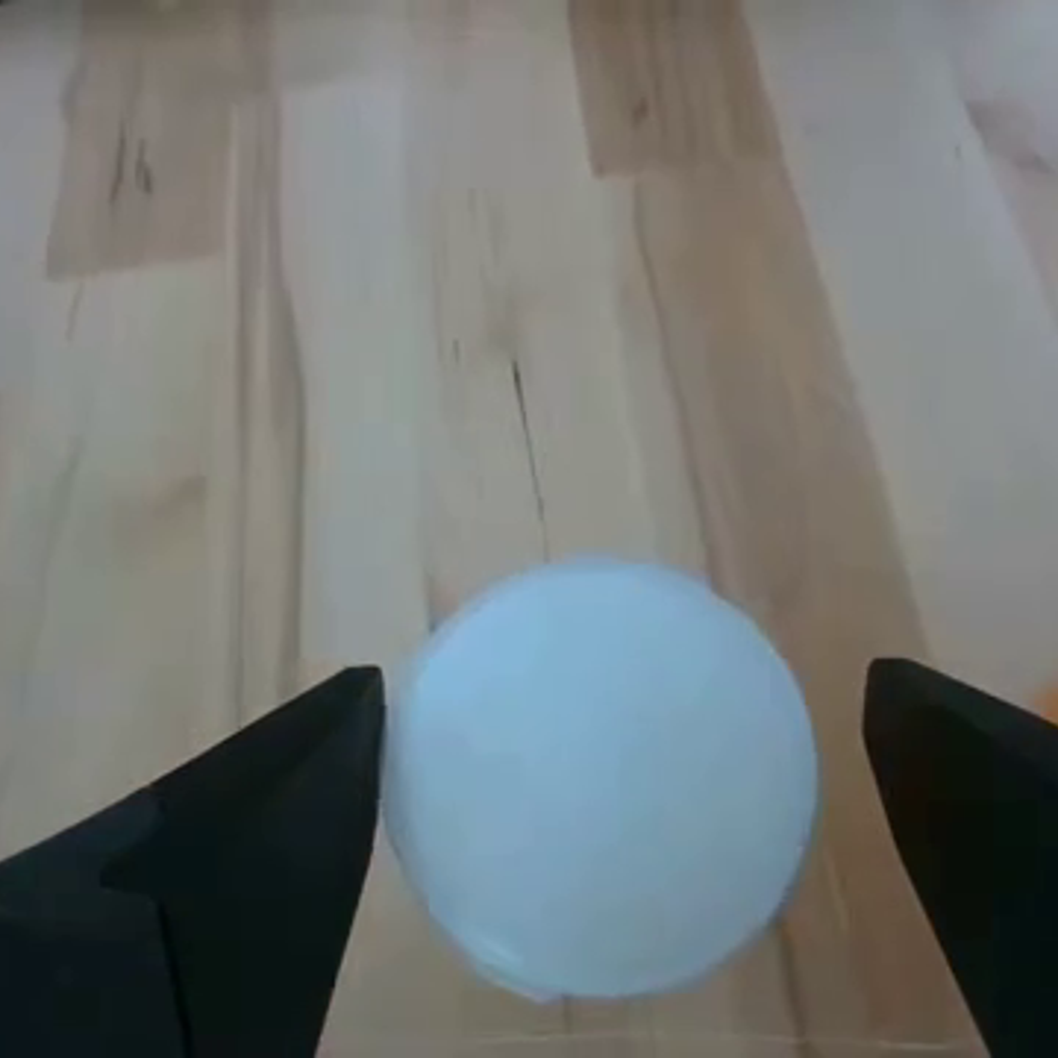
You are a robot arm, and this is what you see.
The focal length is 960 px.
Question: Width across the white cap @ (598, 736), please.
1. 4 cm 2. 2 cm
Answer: 1.

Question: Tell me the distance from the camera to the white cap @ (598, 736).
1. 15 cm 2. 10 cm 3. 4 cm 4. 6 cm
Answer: 2.

